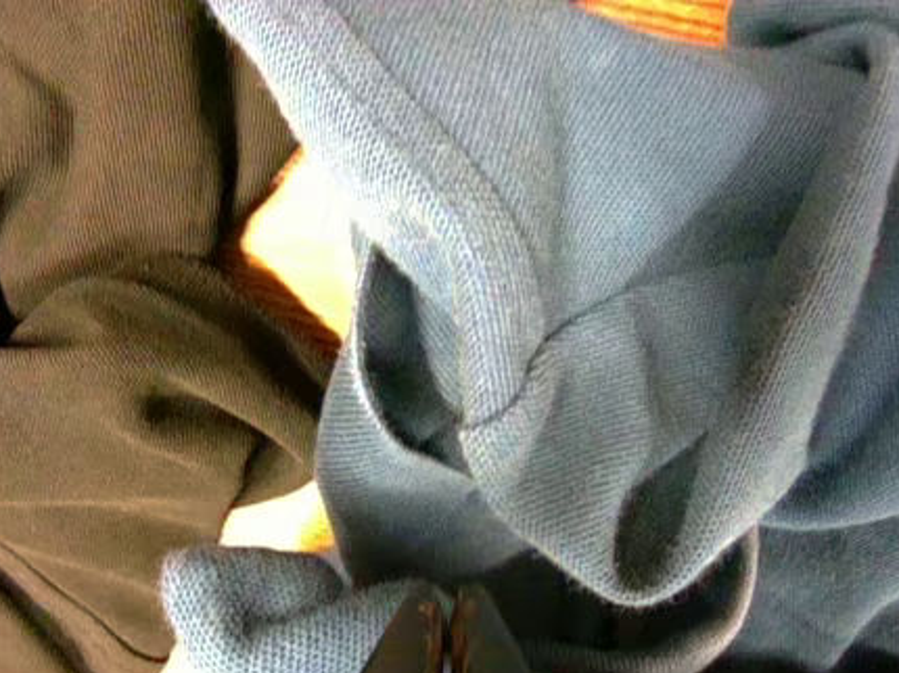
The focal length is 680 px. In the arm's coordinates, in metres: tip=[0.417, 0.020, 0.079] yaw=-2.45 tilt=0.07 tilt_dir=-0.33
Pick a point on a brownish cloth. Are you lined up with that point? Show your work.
Brownish cloth: pixel (49, 393)
Where the gripper would land: (461, 390)
Gap right in the picture ~ -0.082 m
Gap up in the picture ~ 0.012 m
Picture right, in the arm's axes = (cos(yaw), sin(yaw)) = (cos(-2.45), sin(-2.45)) = (-0.770, -0.638)
Picture up, in the arm's axes = (-sin(yaw), cos(yaw)) = (0.638, -0.770)
Move = gap right * picture right + gap up * picture up = -0.082 * (-0.770, -0.638) + 0.012 * (0.638, -0.770) = (0.071, 0.043) m
Goal = tip + move = (0.417, 0.020) + (0.071, 0.043) = (0.488, 0.063) m
Distance to move = sqrt(0.071**2 + 0.043**2) = 0.083 m
Lined up (within 0.02 m)? 0.083 >= 0.02, so no
